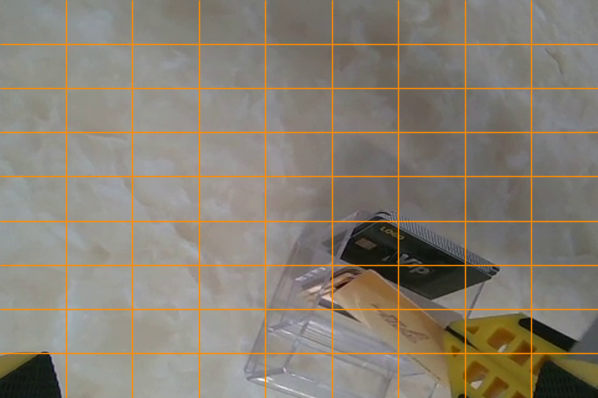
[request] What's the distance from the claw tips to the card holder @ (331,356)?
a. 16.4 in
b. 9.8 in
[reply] b. 9.8 in
